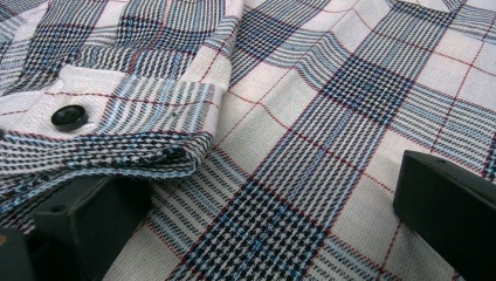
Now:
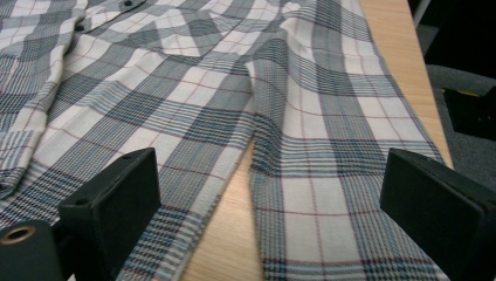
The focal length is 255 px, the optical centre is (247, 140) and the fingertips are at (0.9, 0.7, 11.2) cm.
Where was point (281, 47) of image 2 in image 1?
out of view
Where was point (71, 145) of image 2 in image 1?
[278, 139]
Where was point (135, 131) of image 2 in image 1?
[382, 137]
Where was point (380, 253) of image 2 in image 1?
out of view
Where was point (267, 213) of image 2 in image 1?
out of view
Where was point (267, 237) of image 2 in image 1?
out of view
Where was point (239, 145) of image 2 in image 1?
out of view
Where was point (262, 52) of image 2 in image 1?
out of view
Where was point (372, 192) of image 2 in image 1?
out of view
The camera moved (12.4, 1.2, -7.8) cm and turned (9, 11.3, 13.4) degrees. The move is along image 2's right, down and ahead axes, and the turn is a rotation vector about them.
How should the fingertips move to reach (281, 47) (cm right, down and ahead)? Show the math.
In image 1: out of view, so can't triangulate
Estimated depth: about 21.8 cm
Right of the camera = (x - centre x) * depth / focal length = (281 - 247) * 21.8 / 255 = 2.9 cm
Down from the camera = (y - centre y) * depth / focal length = (47 - 140) * 21.8 / 255 = -8.0 cm
From the fingertips = (right, down, depth) - fingertips = (2.9, -8.0, 21.8) - (0.9, 0.7, 11.2) = (2.0, -8.7, 10.6) cm
Would closing now pinch that exact spot? no
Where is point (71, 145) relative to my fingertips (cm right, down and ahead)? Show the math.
In image 1: (278, 139)
Lens distortion: small
Corrected for the turn = (278, 139) rotated by (-9, -11.3, -13.4) degrees = (232, 178)
Disparity in x = 232 - 71 = 161 px
Pixels from centre = 232 - 247 = -15 px
Depth = (focal length * move right - pixels from centre * move ahead) / disparity = (255 * 12.4 - (-15) * (-7.8)) / 161 = (3162 - 117) / 161 = 3045 / 161 = 18.9 cm
Right of the camera = (x - centre x) * depth / focal length = (71 - 247) * 18.9 / 255 = -13.0 cm
Down from the camera = (y - centre y) * depth / focal length = (145 - 140) * 18.9 / 255 = 0.4 cm
From the fingertips = (right, down, depth) - fingertips = (-13.0, 0.4, 18.9) - (0.9, 0.7, 11.2) = (-13.9, -0.3, 7.7) cm
Would closing now pinch that exact spot? no
